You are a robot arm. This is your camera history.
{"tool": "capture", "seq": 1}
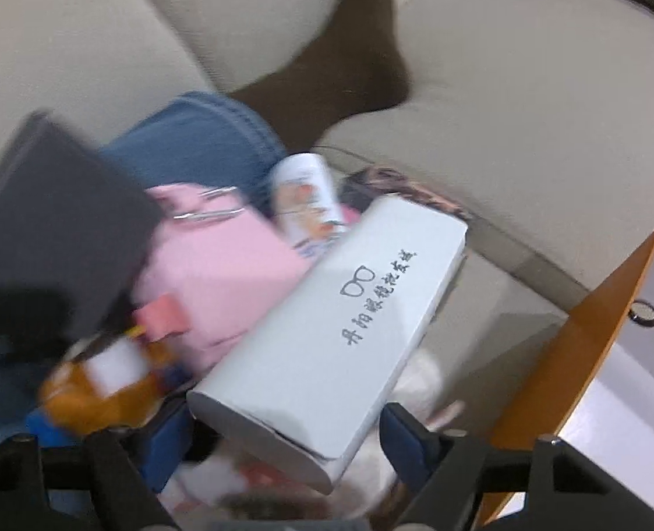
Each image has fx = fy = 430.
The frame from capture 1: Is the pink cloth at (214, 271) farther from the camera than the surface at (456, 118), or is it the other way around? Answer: the surface at (456, 118)
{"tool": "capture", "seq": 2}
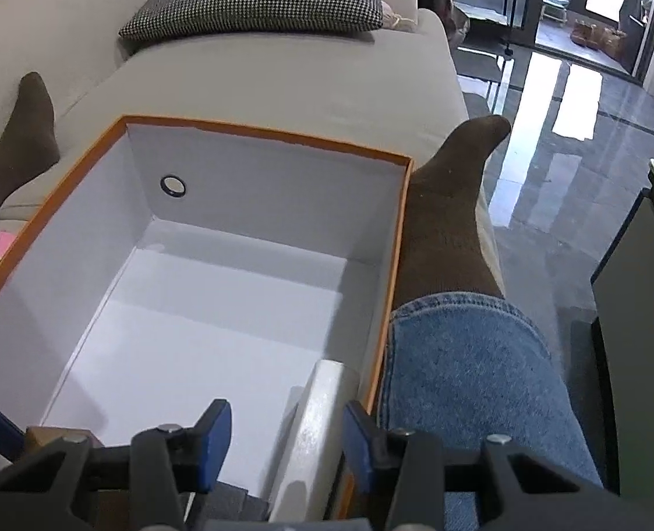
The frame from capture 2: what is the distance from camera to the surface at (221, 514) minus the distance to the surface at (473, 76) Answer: -158.7 cm
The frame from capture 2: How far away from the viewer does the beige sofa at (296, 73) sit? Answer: 60.8 cm
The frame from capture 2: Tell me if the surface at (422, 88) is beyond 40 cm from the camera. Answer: yes
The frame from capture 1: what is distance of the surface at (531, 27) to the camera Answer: 41.9 cm
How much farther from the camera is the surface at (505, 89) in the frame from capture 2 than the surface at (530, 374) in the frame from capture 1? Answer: 143.5 cm
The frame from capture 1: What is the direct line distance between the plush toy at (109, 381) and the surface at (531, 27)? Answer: 53.4 cm
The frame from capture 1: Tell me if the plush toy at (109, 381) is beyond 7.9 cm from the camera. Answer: yes
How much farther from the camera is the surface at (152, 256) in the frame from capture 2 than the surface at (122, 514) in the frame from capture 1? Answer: 29.4 cm
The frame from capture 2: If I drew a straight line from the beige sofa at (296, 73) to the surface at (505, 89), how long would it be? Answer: 143.8 cm
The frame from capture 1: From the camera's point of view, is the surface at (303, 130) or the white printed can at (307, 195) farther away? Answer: the surface at (303, 130)
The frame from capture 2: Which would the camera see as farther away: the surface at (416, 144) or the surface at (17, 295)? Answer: the surface at (416, 144)
